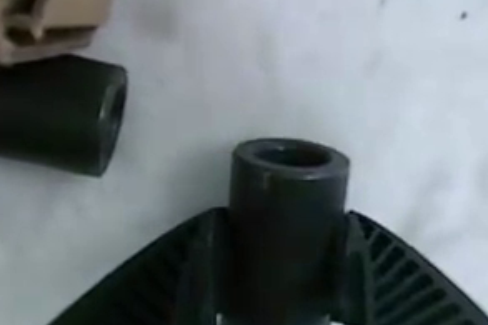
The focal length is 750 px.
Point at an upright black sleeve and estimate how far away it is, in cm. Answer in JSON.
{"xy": [287, 195], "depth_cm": 11.1}
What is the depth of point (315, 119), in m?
0.130
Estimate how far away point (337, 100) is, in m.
0.129
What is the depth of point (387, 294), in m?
0.105
